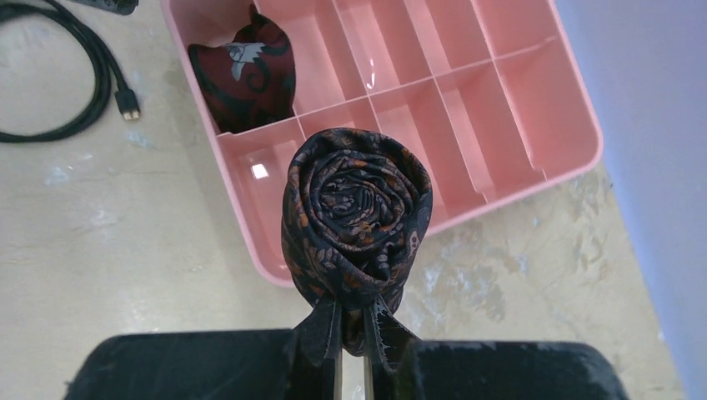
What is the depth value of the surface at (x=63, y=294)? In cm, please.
29.7 cm
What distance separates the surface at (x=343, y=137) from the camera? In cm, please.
15.3 cm
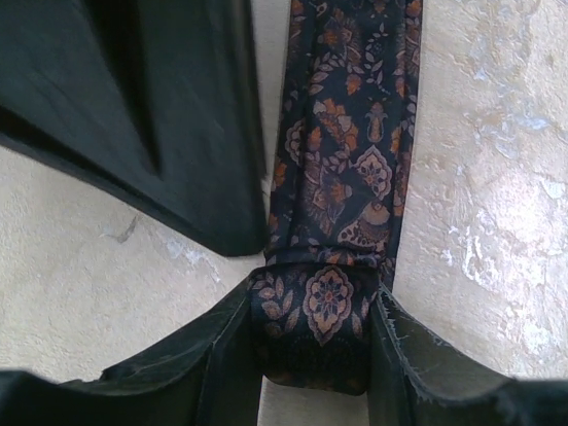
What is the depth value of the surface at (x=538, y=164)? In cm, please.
15.3 cm
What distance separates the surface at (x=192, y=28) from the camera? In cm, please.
8.8 cm
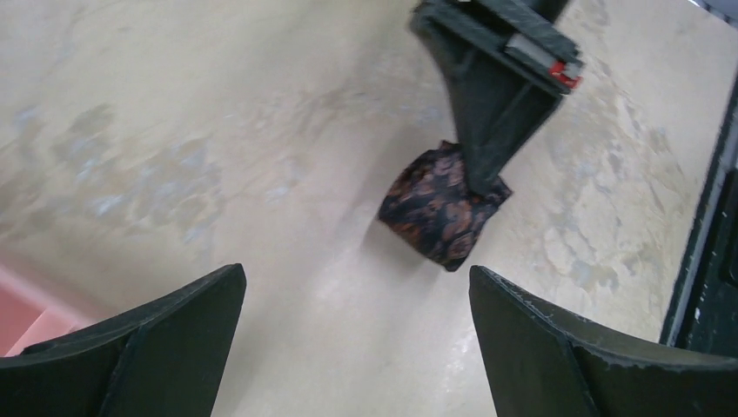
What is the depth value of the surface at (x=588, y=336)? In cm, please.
7.9 cm
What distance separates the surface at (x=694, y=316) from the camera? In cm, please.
34.1 cm
